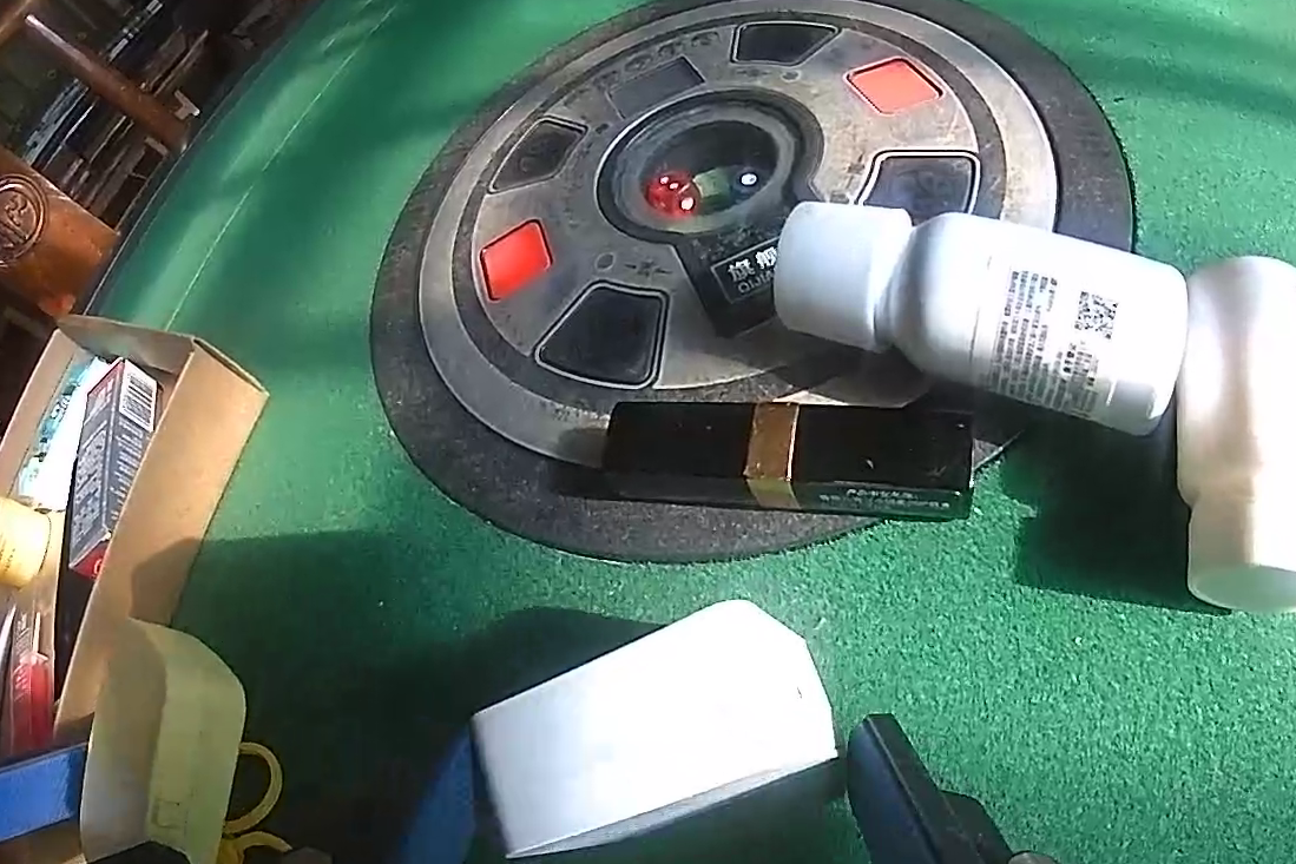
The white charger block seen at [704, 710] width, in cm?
Roughly 2.5 cm.
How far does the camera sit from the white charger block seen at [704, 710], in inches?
Roughly 3.8 in.
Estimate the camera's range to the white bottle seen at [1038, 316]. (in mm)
Roughly 109 mm.
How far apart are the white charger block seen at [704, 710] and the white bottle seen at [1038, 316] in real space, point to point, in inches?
Roughly 3.4 in.
